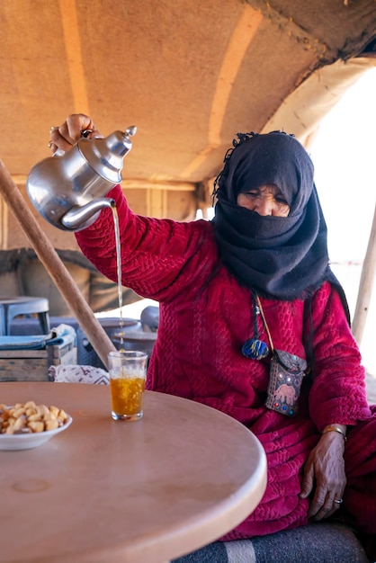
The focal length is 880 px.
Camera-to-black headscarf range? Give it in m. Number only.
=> 1.65
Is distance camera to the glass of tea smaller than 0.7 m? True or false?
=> false
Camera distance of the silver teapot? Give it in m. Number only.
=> 1.30
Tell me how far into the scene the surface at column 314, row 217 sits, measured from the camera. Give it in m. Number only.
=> 1.69
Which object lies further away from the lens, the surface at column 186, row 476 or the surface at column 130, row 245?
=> surface at column 130, row 245
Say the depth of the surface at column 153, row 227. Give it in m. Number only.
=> 1.64
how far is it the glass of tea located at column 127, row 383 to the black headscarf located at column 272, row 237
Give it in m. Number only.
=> 0.53
